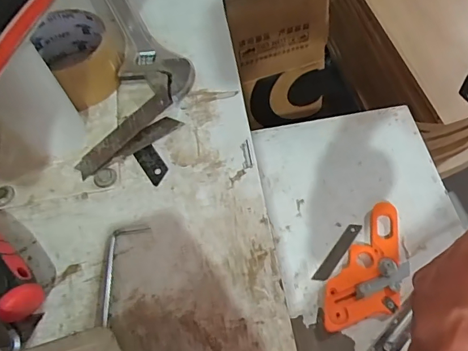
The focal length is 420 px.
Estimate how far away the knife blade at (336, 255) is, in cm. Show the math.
Opposite edges: (357, 224), (318, 280)
True span parallel to the image plane ≈ 9.5 cm
Apparent span = √((357 − 318)² + (280 − 224)²) = 68 px
Distance from the camera = focal length × true span ÷ apparent span = 420 × 9.5 ÷ 68 = 58.7 cm
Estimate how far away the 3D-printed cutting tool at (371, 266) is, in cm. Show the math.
Opposite edges: (397, 210), (324, 329)
True span parallel to the image plane ≈ 18.4 cm
Apparent span = √((397 − 324)² + (329 − 210)²) = 140 px
Distance from the camera = focal length × true span ÷ apparent span = 420 × 18.4 ÷ 140 = 55.2 cm
